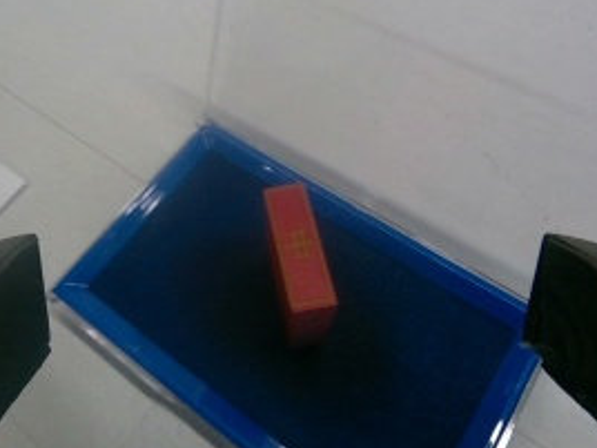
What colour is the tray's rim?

The tray's rim is blue.

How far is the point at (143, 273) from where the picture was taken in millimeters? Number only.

154

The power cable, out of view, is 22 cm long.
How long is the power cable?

The power cable is 22 cm long.

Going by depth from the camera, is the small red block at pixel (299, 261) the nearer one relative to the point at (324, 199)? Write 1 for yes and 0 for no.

1

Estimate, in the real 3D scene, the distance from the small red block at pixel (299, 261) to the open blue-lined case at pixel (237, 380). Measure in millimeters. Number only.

50

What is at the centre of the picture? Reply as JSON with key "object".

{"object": "small red box"}

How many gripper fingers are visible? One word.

Two

